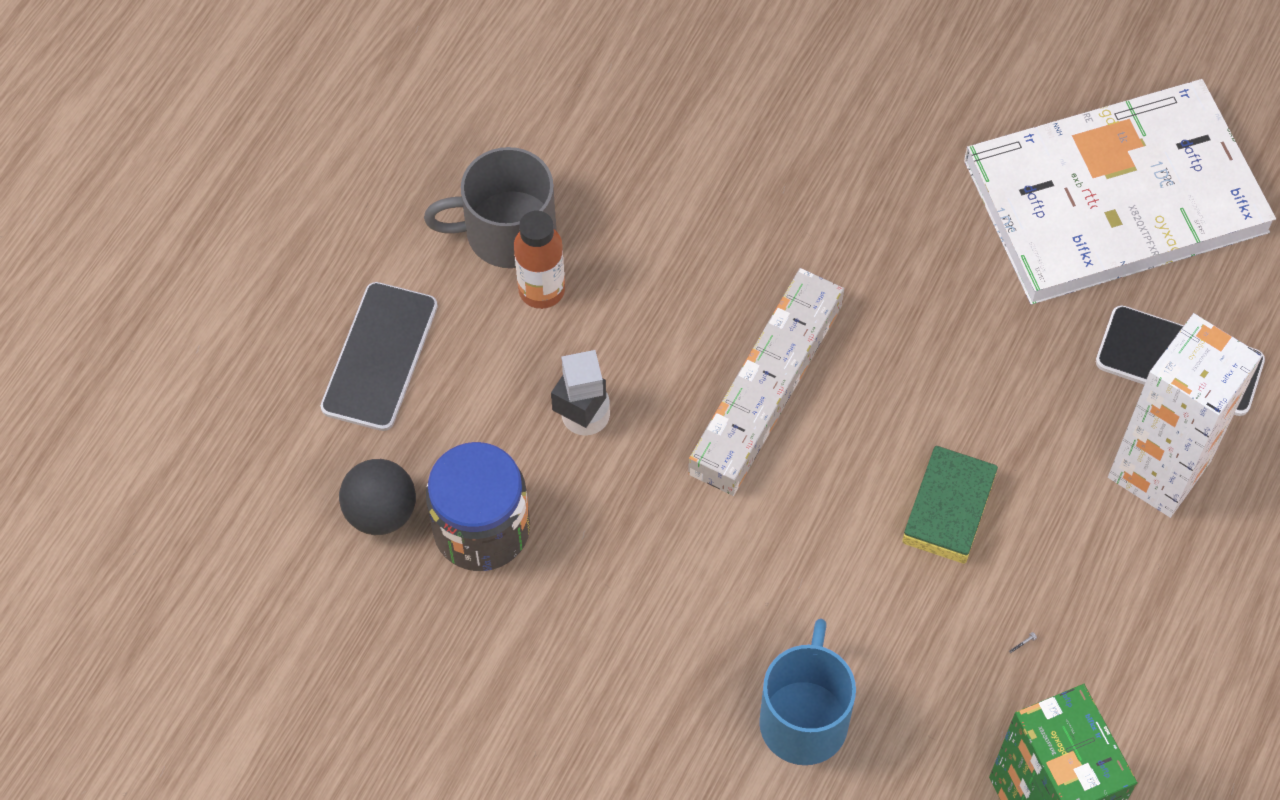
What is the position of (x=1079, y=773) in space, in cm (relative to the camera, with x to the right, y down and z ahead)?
(33.6, 28.6, 183.0)

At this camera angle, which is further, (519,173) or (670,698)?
(519,173)

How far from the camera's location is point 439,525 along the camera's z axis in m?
2.023

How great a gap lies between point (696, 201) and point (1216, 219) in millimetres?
482

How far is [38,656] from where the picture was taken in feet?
6.735

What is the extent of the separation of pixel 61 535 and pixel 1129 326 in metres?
0.976

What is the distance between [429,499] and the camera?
6.662 ft

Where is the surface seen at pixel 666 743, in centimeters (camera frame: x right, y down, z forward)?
(2.2, 28.9, 201.4)

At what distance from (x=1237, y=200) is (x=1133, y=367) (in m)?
0.199

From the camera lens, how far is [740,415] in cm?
211.4

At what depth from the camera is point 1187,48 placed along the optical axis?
2.330 meters

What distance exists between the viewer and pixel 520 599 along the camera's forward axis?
207.4 cm

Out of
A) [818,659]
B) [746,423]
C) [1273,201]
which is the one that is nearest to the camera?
[818,659]

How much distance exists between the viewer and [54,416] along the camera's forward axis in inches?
84.90

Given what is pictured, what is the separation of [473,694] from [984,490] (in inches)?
18.80

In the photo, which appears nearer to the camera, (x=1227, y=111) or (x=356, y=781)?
(x=356, y=781)

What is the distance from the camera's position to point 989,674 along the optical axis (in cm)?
204.1
